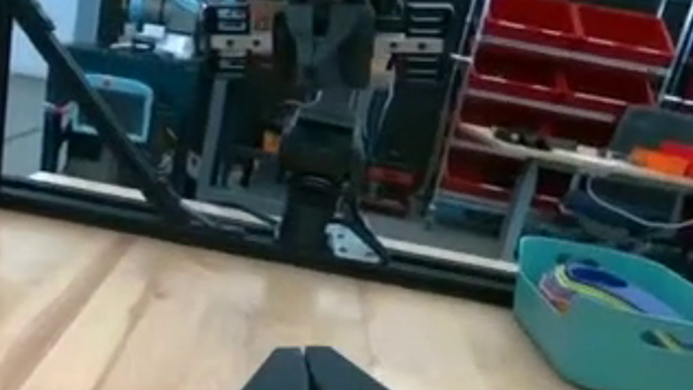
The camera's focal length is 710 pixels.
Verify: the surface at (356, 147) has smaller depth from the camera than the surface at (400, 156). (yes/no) yes
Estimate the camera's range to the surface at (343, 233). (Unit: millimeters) Approximately 788 mm.
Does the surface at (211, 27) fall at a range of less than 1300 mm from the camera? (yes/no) yes
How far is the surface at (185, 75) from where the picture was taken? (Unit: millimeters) 2593 mm.
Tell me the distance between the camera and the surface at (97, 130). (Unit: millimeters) Roughly 703 mm from the viewpoint.
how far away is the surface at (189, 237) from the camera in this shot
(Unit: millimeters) Maybe 728 mm.
